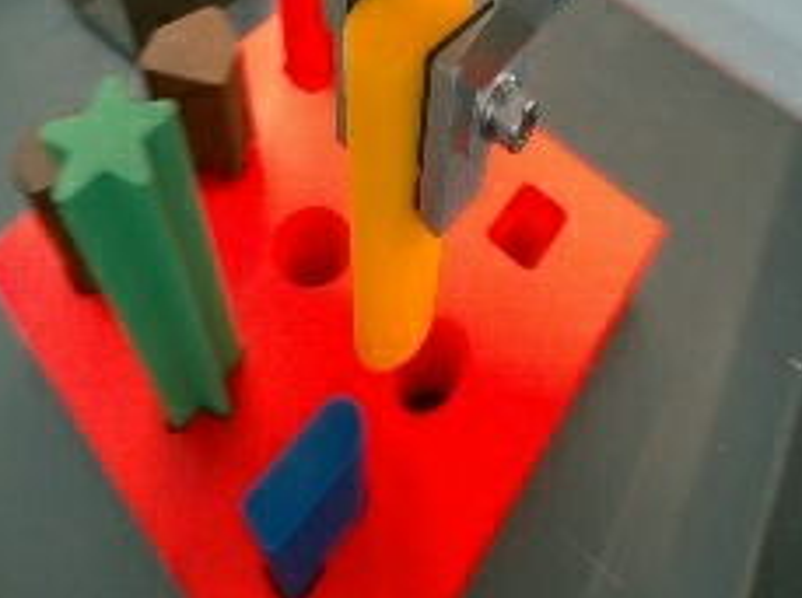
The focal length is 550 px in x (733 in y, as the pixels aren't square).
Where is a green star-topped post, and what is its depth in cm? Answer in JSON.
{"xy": [124, 190], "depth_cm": 13.8}
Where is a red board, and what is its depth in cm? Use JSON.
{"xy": [537, 274], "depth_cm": 24.8}
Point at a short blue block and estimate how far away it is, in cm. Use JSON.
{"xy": [306, 505], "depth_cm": 15.1}
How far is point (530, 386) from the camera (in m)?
0.22
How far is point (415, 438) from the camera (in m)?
0.21
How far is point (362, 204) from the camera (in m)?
0.14
